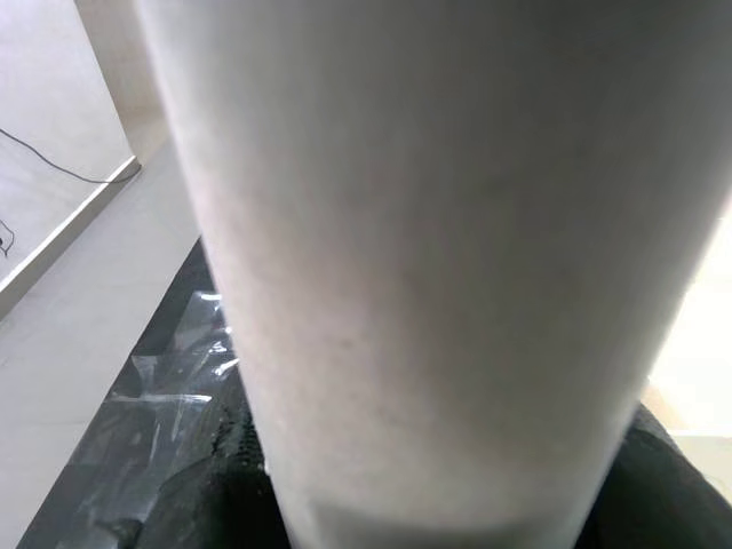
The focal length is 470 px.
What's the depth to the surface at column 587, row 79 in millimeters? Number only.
43
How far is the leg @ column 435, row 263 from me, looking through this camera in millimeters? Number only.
48
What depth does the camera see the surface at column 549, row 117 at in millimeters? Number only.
44
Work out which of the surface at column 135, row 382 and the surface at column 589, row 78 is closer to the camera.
surface at column 589, row 78
